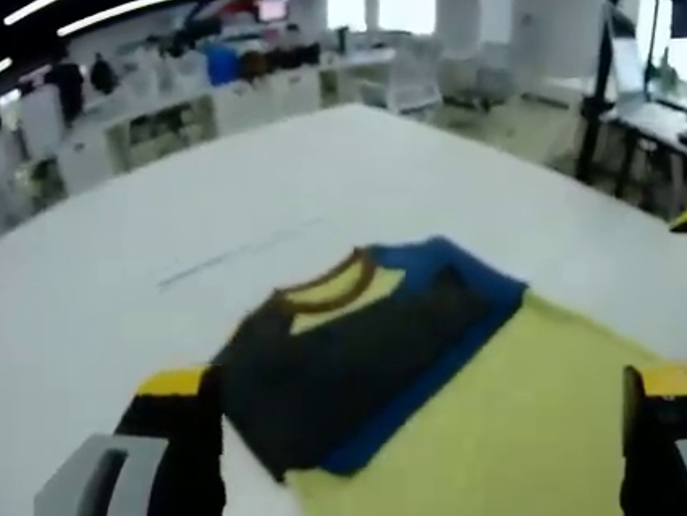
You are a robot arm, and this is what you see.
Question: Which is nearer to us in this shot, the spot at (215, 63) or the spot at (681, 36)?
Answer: the spot at (681, 36)

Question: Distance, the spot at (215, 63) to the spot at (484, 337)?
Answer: 95.3 inches

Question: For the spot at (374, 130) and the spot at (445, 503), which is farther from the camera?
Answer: the spot at (374, 130)

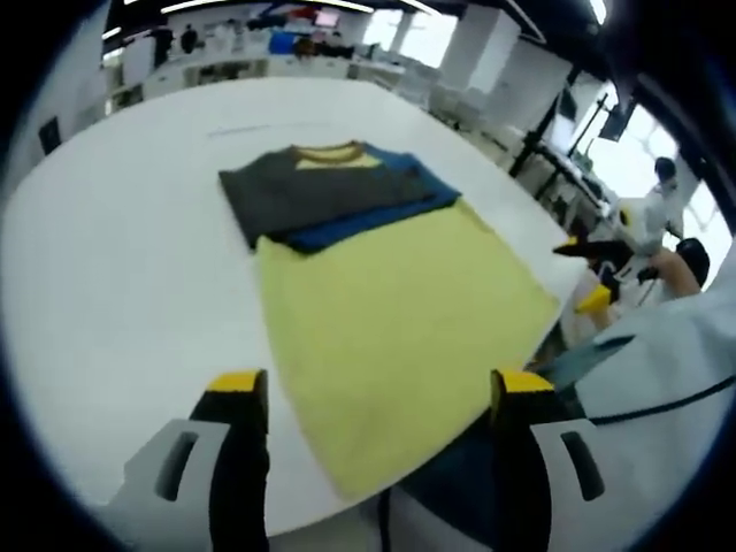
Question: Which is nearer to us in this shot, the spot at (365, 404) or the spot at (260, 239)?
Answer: the spot at (365, 404)

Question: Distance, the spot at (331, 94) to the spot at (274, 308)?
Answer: 29.8 inches

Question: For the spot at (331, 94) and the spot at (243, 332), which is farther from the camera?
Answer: the spot at (331, 94)

